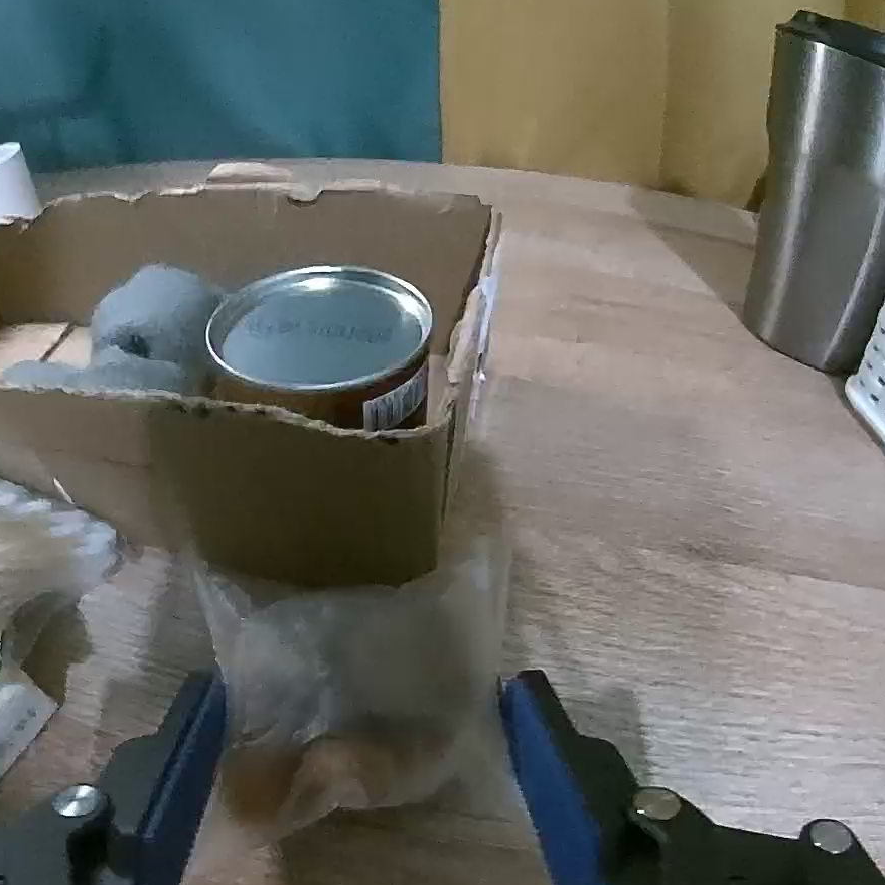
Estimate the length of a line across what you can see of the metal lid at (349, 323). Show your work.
Actual size ≈ 5.3 cm
Opposite edges: (207, 345), (431, 311)
Size in the image = √((431 - 207)² + (345 - 311)²) = 227 px
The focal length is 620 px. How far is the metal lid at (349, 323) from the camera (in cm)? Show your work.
Depth = focal length · actual size / size in the image = 620 · 5.3 / 227 = 14.5 cm
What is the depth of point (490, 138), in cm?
38.3
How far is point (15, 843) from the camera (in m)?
0.062
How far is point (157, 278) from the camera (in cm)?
20.6
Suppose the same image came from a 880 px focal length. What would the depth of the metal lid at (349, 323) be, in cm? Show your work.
Depth = focal length · actual size / size in the image = 880 · 5.3 / 227 = 20.5 cm
